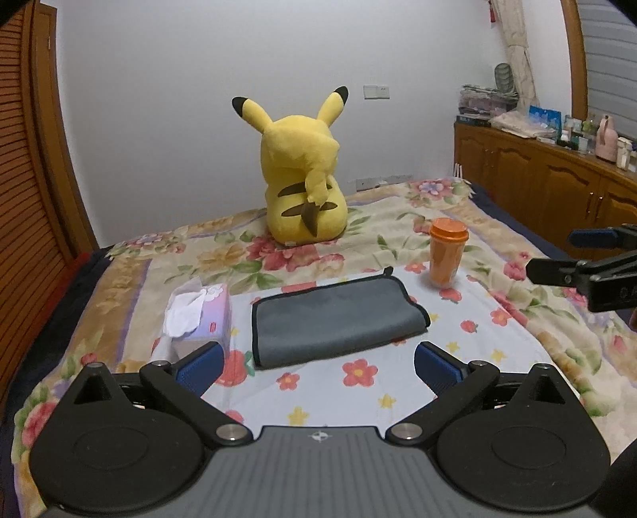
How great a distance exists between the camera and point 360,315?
511mm

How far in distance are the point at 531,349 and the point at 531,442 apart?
482 mm

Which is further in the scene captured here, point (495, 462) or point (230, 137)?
point (230, 137)

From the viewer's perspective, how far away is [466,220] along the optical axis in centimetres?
89.3

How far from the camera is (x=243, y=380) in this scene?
1.382 ft

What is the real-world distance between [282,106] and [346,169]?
55.8 centimetres

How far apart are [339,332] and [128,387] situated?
1.326 feet

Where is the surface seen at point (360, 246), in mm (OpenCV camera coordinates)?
(102, -80, 787)

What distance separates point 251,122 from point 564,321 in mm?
944

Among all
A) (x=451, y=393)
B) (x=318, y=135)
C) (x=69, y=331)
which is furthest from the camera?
(x=318, y=135)

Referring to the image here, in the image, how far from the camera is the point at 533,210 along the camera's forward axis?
4.103 feet

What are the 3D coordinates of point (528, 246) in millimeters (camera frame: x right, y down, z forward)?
(611, -90, 722)

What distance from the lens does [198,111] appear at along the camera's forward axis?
1.35m

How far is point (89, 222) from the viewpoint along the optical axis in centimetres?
143.8

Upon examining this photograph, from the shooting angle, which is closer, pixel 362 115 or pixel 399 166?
pixel 362 115

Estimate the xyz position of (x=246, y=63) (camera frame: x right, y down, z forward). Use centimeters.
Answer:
(-41.1, -116.3, 127.7)

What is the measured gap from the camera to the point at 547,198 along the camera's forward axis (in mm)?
1124

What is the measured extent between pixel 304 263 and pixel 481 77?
1.96 meters

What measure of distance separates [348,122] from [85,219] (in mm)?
1751

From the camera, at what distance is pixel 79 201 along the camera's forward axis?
1.32 m

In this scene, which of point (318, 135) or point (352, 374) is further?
point (318, 135)

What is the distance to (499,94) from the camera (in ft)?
4.33

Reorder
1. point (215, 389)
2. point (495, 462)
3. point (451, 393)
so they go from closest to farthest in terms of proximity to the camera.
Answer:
point (495, 462)
point (451, 393)
point (215, 389)
